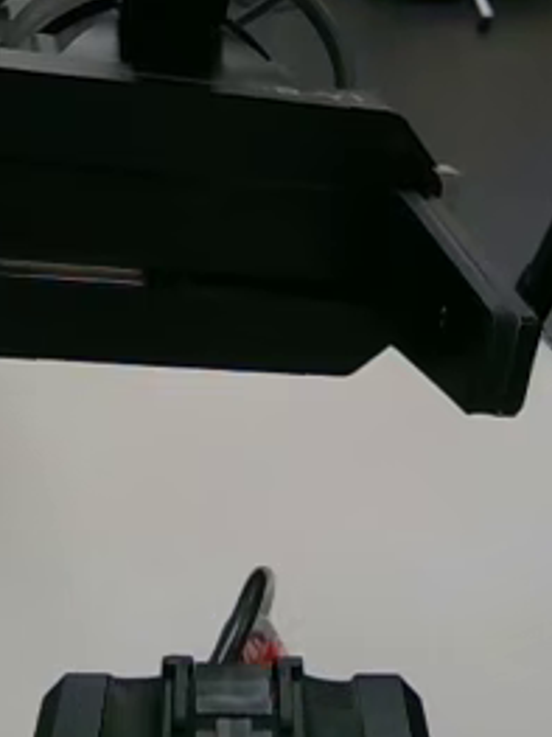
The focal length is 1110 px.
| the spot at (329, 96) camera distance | 25.2 centimetres |
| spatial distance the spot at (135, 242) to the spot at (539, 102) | 379.4 centimetres |
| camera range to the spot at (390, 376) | 85.9 centimetres |
